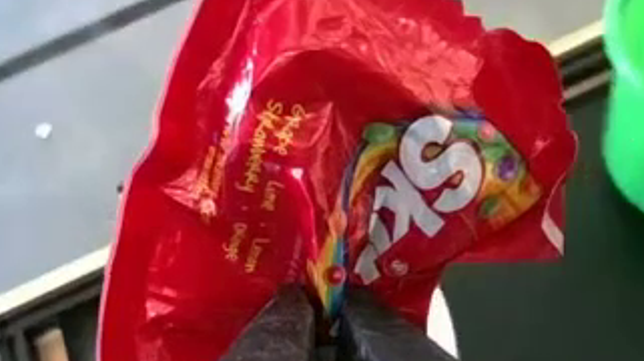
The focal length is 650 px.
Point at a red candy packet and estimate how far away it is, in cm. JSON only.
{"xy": [324, 161], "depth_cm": 10.4}
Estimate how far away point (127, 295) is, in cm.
12.2
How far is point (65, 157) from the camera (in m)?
1.693
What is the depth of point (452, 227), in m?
0.111
